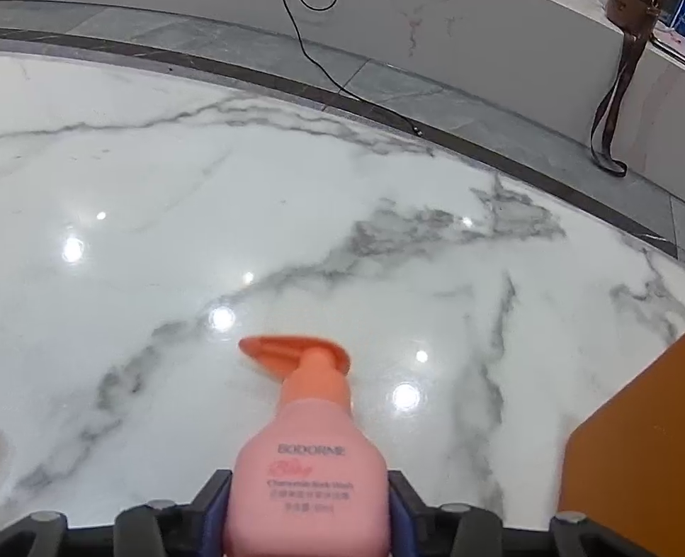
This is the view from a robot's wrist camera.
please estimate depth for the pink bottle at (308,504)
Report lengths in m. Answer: 0.106
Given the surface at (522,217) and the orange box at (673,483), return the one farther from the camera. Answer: surface at (522,217)
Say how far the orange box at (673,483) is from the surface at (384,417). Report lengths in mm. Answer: 115
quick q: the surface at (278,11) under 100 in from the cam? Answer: yes
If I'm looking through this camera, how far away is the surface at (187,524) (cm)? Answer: 9.4
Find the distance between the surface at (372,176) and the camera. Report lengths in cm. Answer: 29.4
